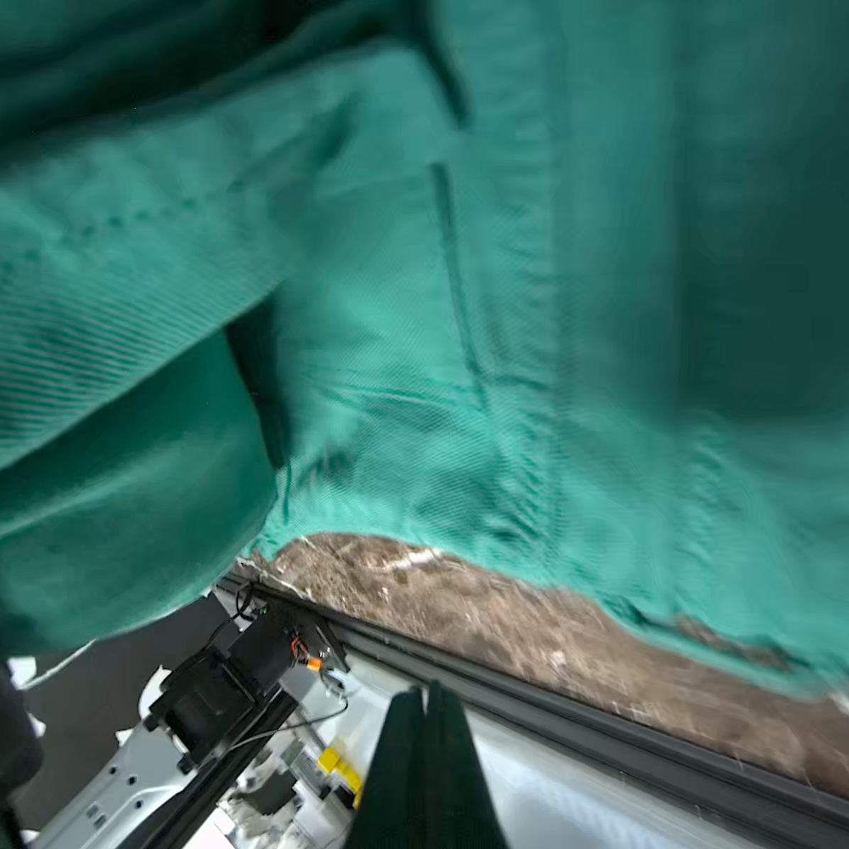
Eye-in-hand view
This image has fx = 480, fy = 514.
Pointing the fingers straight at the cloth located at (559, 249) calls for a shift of 2.8 cm right and 7.6 cm up.
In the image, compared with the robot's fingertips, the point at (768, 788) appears lower.
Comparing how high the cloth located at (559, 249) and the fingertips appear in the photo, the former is higher.
